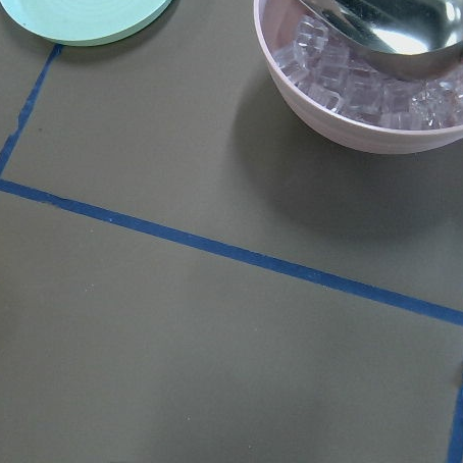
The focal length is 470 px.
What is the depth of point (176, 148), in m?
0.398
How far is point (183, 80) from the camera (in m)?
0.417
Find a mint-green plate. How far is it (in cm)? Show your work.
Position in the image: (65, 8)
Edges: (5, 9), (163, 9)
Size in pixels = 163 − 5 = 158 px
Actual size ≈ 15.0 cm
Depth = focal length × actual size / size in pixels = 470 × 15.0 / 158 = 44.6 cm
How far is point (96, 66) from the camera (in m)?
0.428
